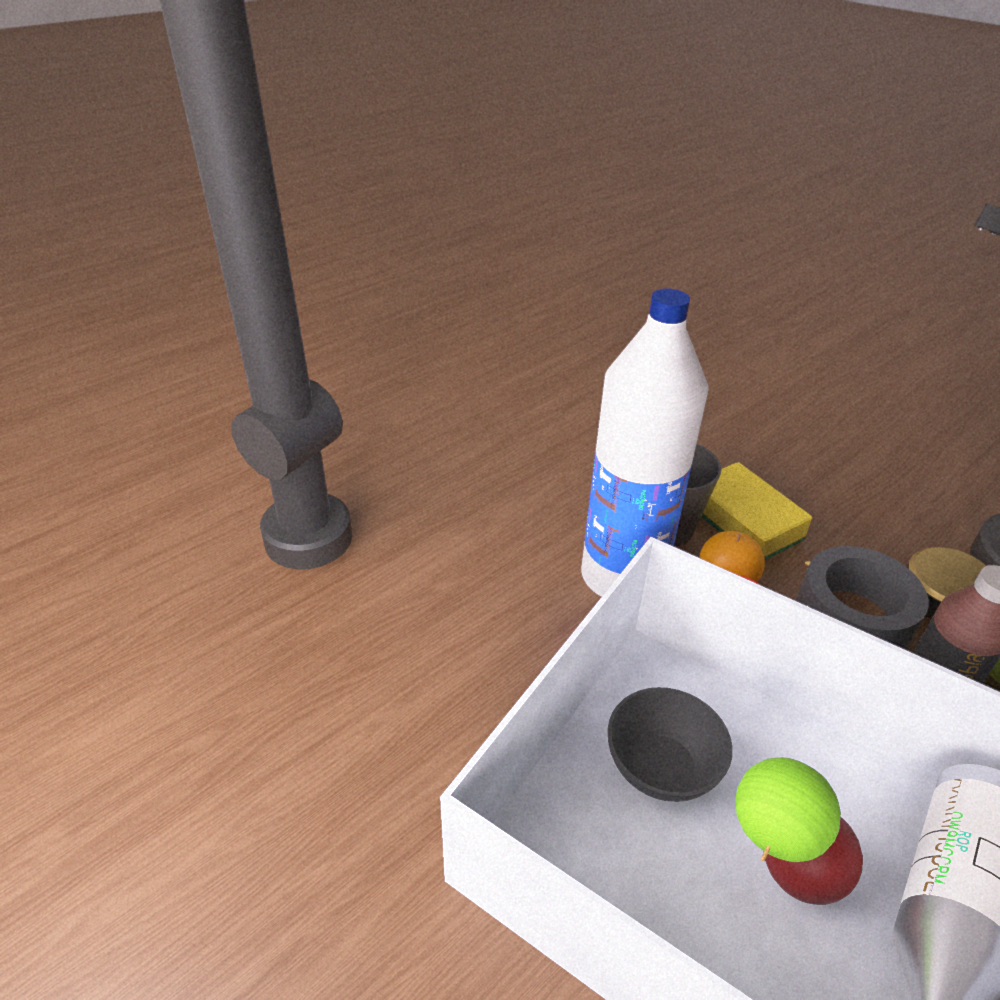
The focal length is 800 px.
Question: How far into the scene is the bottle @ x=644, y=442, counting from the camera, in m? Tell me briefly.
Answer: It's about 0.673 m away.

Question: Taking depth into account, what's the distance between the bottle @ x=644, y=442 and the bowl @ x=669, y=744, in m? Tell me briefly.
Answer: Roughly 0.255 m in a straight line.

Question: the bowl @ x=669, y=744 or the spot at x=991, y=504 nearer to camera
Tell me briefly.
Answer: Pretty sure it's the bowl @ x=669, y=744.

Question: How far does the sponge @ x=755, y=511 lie from the point of view of this shot, in m? Tell me briefly.
Answer: I'd estimate 0.859 m.

Question: Estimate how far from the lens the spot at x=813, y=617 is. Answer in m. Tell me briefly.
Answer: It's roughly 0.639 m from the lens.

Question: the depth at the spot at x=56, y=702, in m? Tell me briefly.
Answer: Depth: 0.699 m.

